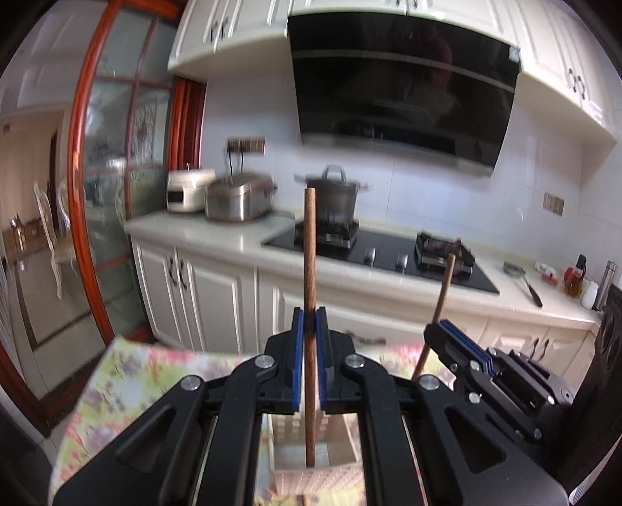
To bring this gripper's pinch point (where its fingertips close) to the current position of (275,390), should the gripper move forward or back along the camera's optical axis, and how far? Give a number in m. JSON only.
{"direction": "back", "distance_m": 0.063}

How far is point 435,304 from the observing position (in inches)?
22.59

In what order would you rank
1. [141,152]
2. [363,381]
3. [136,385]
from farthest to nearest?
[141,152] > [136,385] > [363,381]

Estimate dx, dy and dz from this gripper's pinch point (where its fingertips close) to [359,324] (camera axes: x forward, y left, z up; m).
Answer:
(0.563, -0.148, -0.171)

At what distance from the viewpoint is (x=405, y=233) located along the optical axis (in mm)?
1089

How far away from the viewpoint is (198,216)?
1089 millimetres

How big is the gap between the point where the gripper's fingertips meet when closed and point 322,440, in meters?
0.261

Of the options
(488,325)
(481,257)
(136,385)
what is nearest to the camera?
(136,385)

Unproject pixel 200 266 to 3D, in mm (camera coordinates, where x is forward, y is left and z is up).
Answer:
(828, 405, -38)

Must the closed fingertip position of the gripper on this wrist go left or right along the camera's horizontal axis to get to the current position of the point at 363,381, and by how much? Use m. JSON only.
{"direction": "right", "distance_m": 0.018}

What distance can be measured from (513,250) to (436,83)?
2.990 ft

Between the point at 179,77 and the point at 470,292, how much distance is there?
1821 mm

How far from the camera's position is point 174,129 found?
3.821 ft

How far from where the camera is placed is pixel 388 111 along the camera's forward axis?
798mm

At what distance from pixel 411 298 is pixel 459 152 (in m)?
0.694

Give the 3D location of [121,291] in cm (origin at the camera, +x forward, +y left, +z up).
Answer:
(109.2, 112.3, -20.8)

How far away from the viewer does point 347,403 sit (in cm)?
6.5

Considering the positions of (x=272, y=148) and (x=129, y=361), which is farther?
(x=272, y=148)

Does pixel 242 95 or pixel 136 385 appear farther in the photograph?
pixel 242 95

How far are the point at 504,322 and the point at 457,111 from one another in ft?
2.558

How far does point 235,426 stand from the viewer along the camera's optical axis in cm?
4.8

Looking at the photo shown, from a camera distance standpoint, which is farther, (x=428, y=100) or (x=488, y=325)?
(x=428, y=100)

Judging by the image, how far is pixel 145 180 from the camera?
1134 mm

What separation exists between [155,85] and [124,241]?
954 mm

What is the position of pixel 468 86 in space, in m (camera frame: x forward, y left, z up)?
(0.576, -0.593, 0.631)

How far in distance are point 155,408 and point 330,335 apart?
74 millimetres

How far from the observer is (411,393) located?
6.6cm
